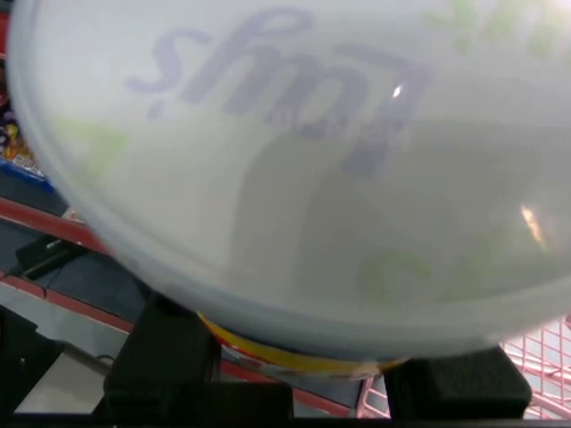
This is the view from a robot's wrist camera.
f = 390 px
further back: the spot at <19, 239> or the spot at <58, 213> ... spot at <19, 239>
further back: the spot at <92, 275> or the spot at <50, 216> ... spot at <92, 275>
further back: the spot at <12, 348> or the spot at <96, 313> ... spot at <96, 313>
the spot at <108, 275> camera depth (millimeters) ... 1080
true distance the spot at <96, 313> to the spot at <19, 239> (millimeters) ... 332
